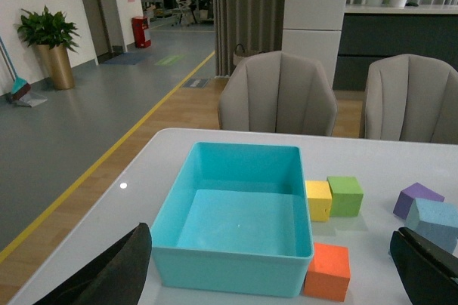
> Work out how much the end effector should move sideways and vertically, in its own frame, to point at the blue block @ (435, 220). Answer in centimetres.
right 28 centimetres and down 21 centimetres
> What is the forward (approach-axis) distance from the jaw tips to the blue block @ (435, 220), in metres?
0.27 metres
